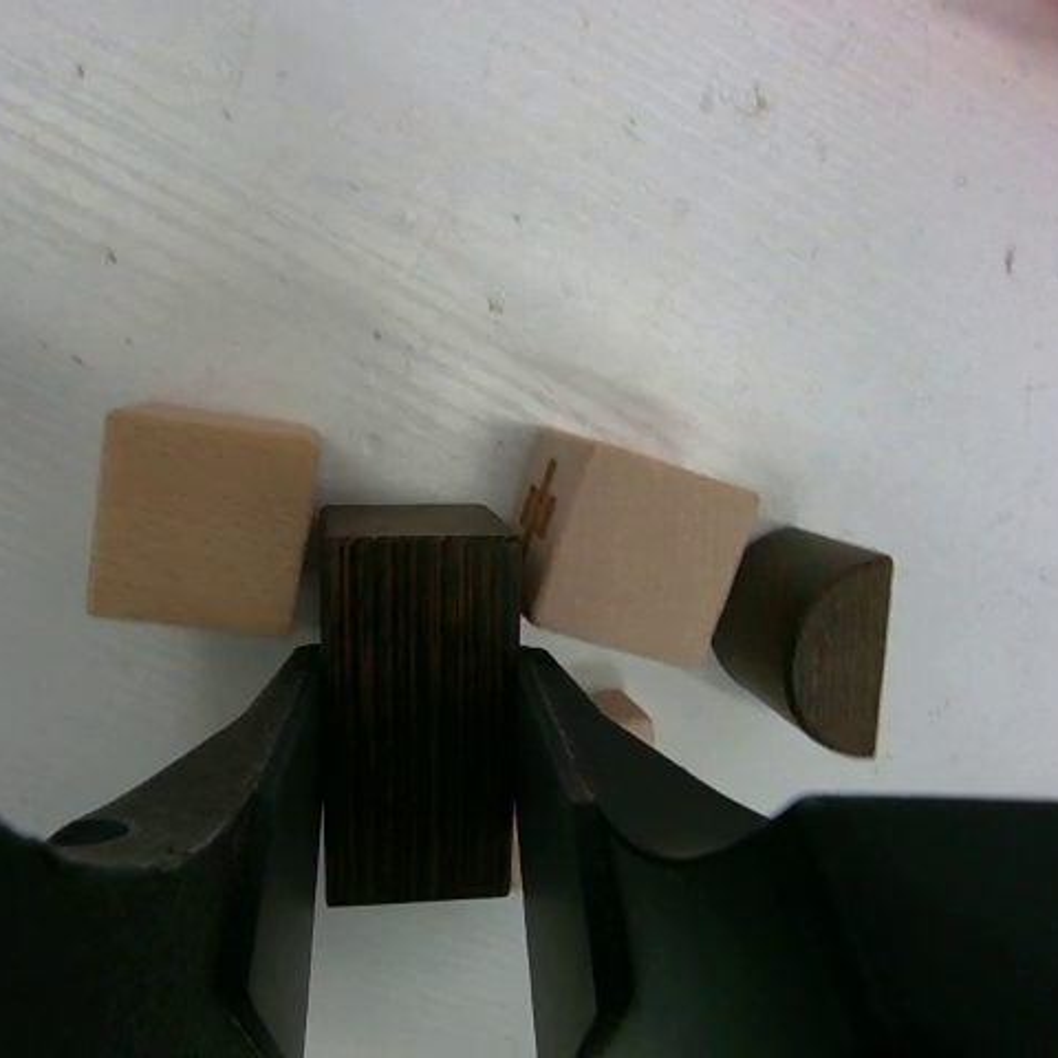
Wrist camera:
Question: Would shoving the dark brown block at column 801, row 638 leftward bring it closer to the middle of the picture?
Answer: Yes.

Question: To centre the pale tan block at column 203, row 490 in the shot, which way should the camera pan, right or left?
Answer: Left.

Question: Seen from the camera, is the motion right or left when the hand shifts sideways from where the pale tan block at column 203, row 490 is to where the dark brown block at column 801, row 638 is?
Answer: Right.

